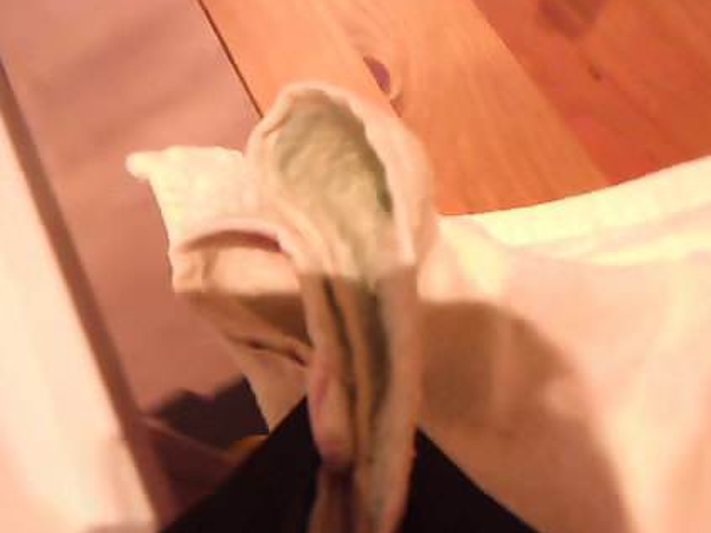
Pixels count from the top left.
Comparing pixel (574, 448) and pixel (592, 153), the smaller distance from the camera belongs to pixel (574, 448).
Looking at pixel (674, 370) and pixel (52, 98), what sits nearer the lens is pixel (674, 370).
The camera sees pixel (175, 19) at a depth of 30.9 cm.
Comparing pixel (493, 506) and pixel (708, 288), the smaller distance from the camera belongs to pixel (493, 506).
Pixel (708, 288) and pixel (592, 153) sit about 5.9 cm from each other.
